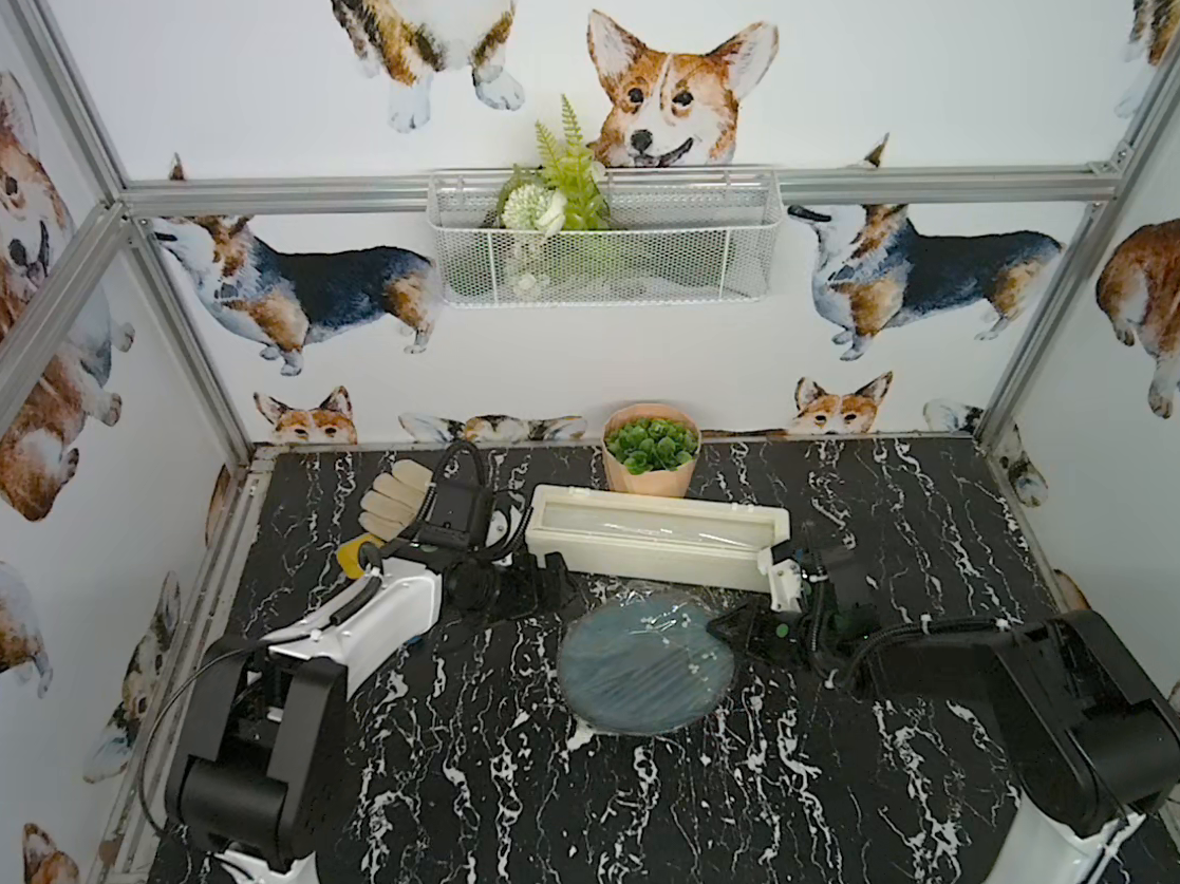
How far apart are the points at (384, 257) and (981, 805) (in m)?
0.972
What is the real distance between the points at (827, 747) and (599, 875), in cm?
30.5
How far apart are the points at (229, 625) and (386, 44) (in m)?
0.724
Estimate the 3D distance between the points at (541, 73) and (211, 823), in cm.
79.6
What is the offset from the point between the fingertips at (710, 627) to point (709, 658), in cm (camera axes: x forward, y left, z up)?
-2.8, 0.6, -3.3
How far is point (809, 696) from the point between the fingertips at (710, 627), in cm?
14.4
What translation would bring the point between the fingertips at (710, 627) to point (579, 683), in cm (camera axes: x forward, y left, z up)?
-3.7, 16.4, -6.2
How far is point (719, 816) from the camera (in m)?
0.873
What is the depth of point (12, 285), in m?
0.775
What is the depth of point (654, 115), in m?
0.902
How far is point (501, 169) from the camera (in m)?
0.900
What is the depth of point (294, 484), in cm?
120.9
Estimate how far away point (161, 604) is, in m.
1.046
